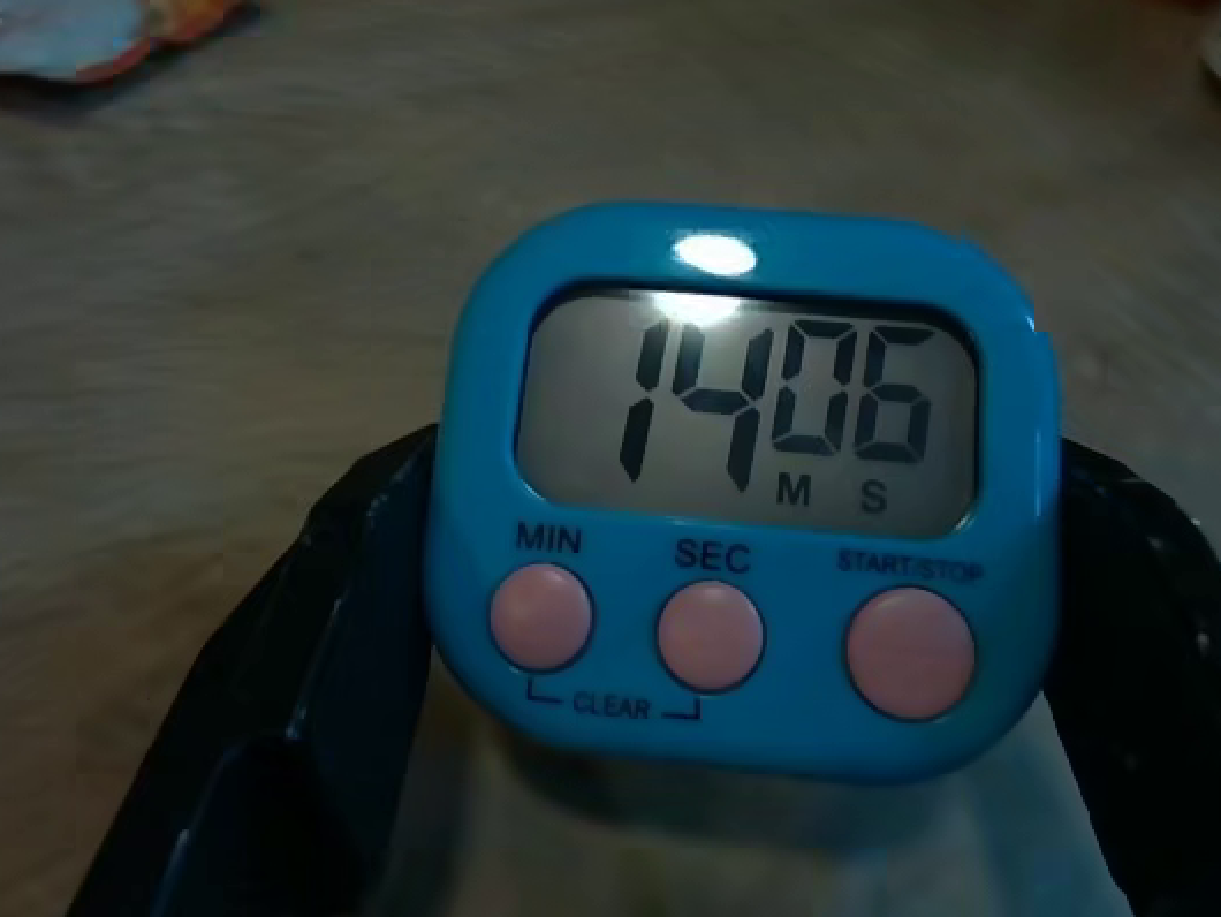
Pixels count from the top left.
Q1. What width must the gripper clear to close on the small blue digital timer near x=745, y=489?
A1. 2.4 inches

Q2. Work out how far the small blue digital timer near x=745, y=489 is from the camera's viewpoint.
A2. 3.5 inches

